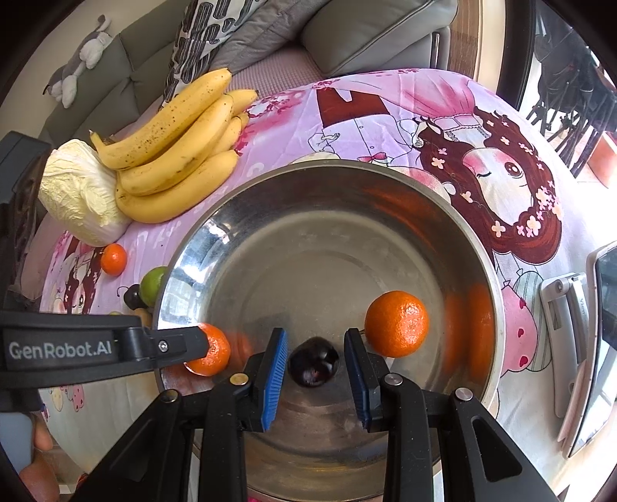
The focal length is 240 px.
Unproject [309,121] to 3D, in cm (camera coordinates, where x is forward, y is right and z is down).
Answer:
(24.3, -0.3, -18.1)

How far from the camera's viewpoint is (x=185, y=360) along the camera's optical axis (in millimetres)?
104

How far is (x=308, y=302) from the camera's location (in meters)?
0.166

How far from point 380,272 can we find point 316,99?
262 mm

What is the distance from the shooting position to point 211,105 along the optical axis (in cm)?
19.6

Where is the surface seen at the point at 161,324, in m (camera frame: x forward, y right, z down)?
(0.153, -0.117, 0.041)

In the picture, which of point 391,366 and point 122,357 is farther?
point 391,366

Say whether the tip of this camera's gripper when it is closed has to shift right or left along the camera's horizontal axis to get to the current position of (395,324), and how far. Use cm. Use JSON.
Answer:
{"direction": "right", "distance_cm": 4.2}

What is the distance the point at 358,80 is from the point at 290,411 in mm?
410

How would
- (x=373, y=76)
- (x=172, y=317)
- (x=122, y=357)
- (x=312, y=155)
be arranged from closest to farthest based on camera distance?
(x=122, y=357), (x=172, y=317), (x=312, y=155), (x=373, y=76)

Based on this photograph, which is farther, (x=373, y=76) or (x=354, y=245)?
(x=373, y=76)

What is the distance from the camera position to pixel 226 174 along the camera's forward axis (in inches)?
9.24

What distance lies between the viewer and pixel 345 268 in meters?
0.168

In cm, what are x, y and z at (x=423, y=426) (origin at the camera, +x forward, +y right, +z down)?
(5.3, 3.2, 4.5)

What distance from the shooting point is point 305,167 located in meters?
0.167

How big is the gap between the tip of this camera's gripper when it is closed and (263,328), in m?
0.052

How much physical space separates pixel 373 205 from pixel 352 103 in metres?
0.180

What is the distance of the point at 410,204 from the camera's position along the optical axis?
0.148 meters

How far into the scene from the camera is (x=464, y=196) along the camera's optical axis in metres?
0.159

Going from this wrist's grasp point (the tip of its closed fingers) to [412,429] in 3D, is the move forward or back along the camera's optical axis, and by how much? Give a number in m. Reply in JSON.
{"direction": "back", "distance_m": 0.077}

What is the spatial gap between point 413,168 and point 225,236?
0.170 meters

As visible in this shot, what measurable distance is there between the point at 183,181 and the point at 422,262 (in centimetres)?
24.9

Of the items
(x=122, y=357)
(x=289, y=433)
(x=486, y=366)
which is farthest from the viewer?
(x=289, y=433)

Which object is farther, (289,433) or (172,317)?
(172,317)

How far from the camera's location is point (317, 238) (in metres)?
0.181

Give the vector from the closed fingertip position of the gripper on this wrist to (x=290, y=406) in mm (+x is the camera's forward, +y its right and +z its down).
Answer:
(12, -16, 54)

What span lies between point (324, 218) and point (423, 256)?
3.20 inches
